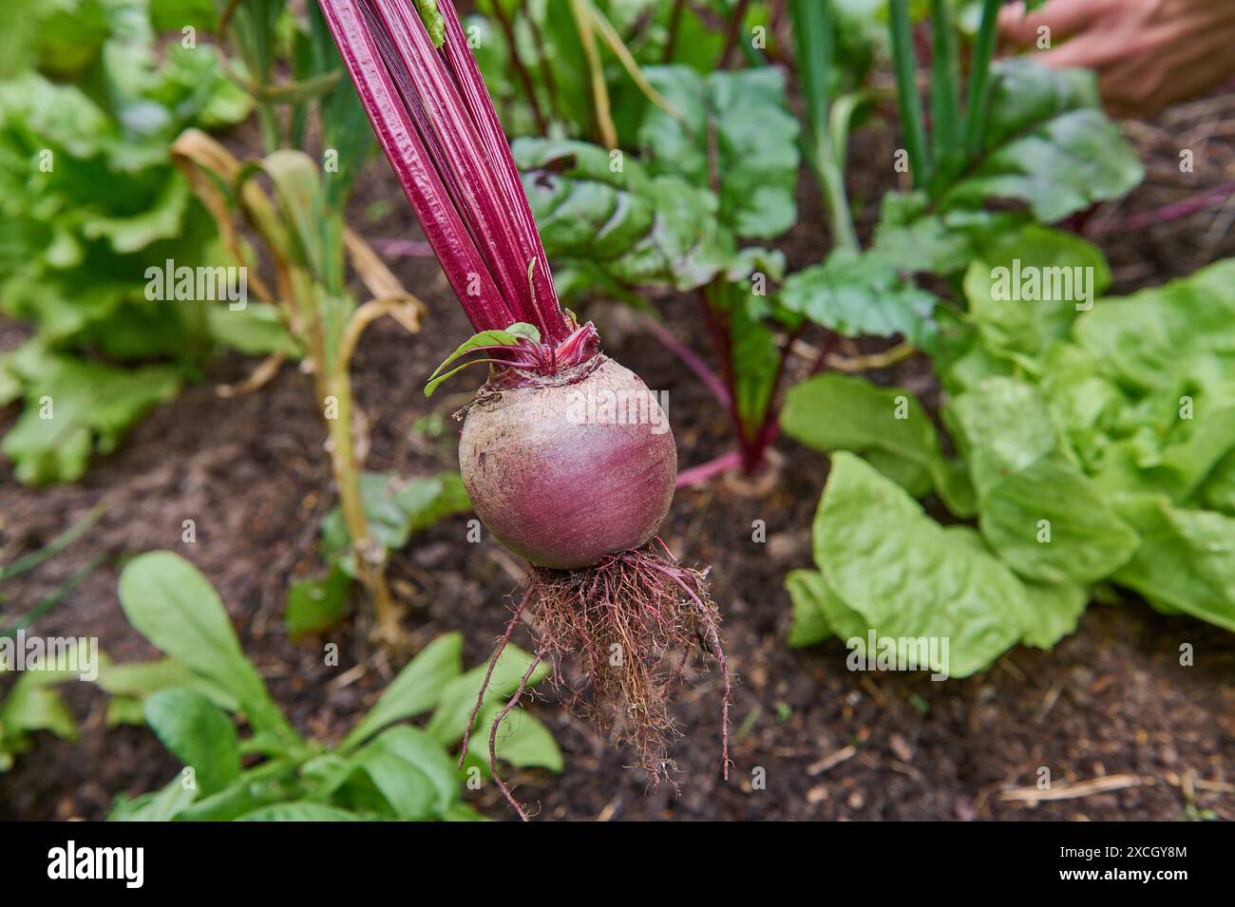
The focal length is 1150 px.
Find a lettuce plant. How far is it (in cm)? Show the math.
Position in the image: (282, 751)
Opposite edges: (100, 677), (556, 770)
Span in pixels = sqrt((556 - 100)^2 + (770 - 677)^2) = 465 px
Physical span ≈ 19.3 cm
Depth = focal length * physical span / span in pixels = 1150 * 19.3 / 465 = 47.7 cm
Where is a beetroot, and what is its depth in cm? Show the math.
Position in the image: (571, 464)
Opposite edges: (465, 474), (677, 454)
Span in pixels = sqrt((677 - 465)^2 + (474 - 454)^2) = 213 px
Physical span ≈ 6.9 cm
Depth = focal length * physical span / span in pixels = 1150 * 6.9 / 213 = 37.3 cm
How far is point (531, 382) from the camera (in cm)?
37.9
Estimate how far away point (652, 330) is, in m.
0.673
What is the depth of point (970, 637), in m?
0.471
